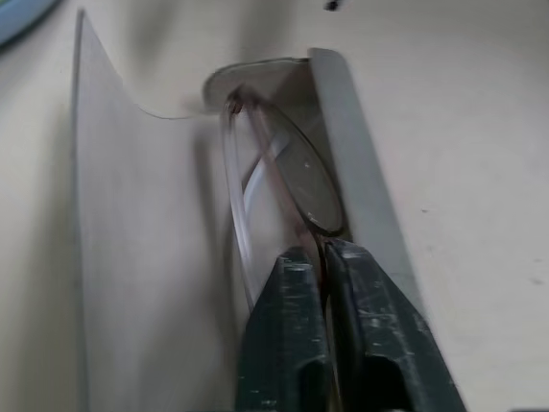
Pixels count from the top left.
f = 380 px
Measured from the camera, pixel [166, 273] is one hundred twenty-eight millimetres away.
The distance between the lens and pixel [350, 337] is sixty-eight millimetres.
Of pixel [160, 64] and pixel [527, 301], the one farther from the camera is pixel [160, 64].
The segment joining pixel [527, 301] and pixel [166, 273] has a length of one hundred twenty-eight millimetres.
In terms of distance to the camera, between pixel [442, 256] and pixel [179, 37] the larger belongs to pixel [179, 37].
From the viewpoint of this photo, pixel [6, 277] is one hundred twenty-five millimetres away.
